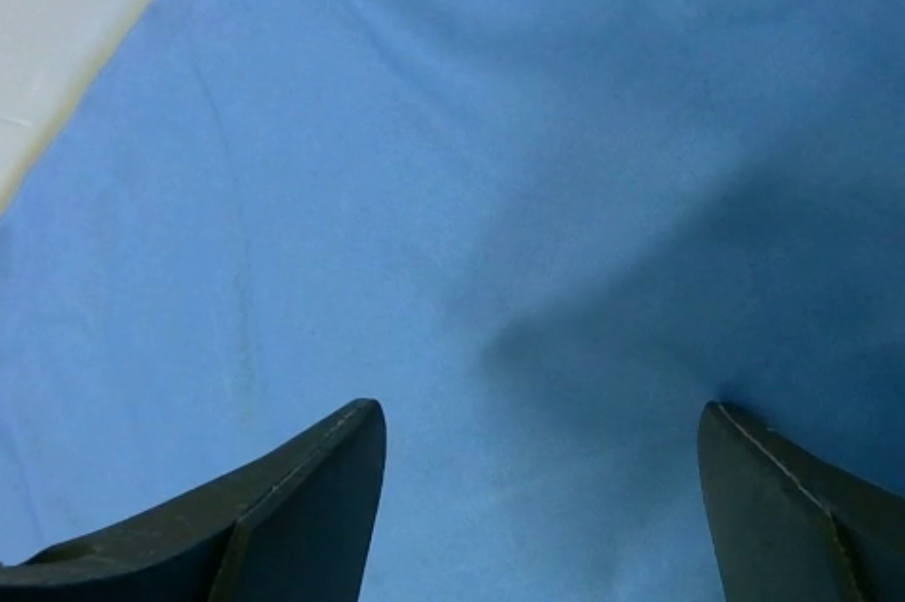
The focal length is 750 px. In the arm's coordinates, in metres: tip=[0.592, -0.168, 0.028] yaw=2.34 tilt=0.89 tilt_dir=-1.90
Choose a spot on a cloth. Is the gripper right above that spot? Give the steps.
Cloth: at (549, 153)
Where the gripper would land: (571, 388)
Offset right in the image ≈ -0.006 m
Offset up in the image ≈ 0.052 m
Image right, in the arm's axes = (cos(yaw), sin(yaw)) = (cos(2.34), sin(2.34)) = (-0.696, 0.718)
Image up, in the arm's axes = (-sin(yaw), cos(yaw)) = (-0.718, -0.696)
Move = offset right × image right + offset up × image up = -0.006 × (-0.696, 0.718) + 0.052 × (-0.718, -0.696) = (-0.033, -0.040) m
New position = tip + move = (0.592, -0.168) + (-0.033, -0.040) = (0.559, -0.208) m
Distance to move = √((-0.033)² + (-0.040)²) = 0.052 m
Lined up (within 0.02 m)? 0.052 ≥ 0.02, so no
